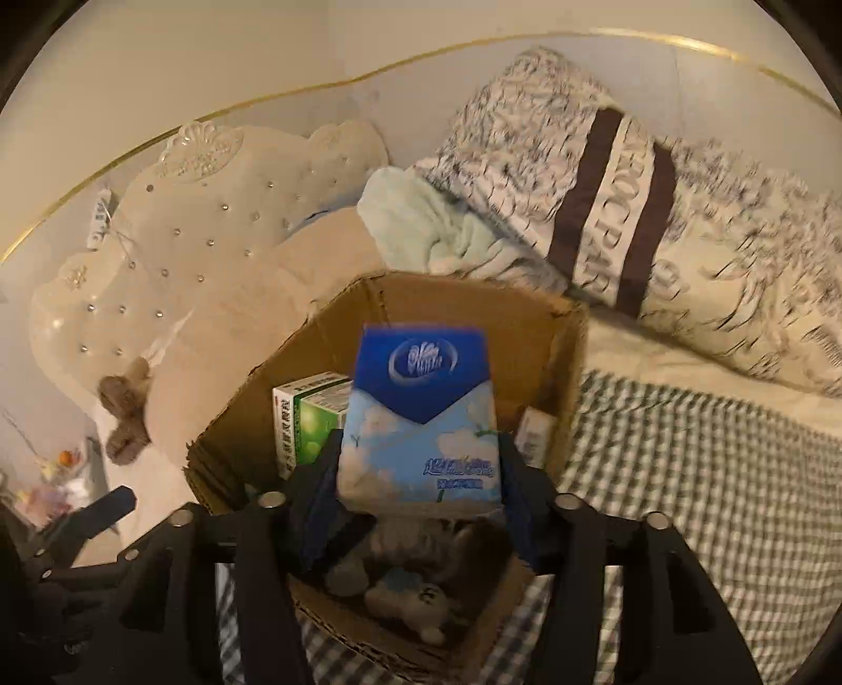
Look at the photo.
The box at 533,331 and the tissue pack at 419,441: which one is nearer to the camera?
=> the tissue pack
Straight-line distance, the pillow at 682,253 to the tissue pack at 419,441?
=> roughly 375 mm
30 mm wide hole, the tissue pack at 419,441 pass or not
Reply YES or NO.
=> NO
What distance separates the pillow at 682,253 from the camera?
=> roughly 271 mm
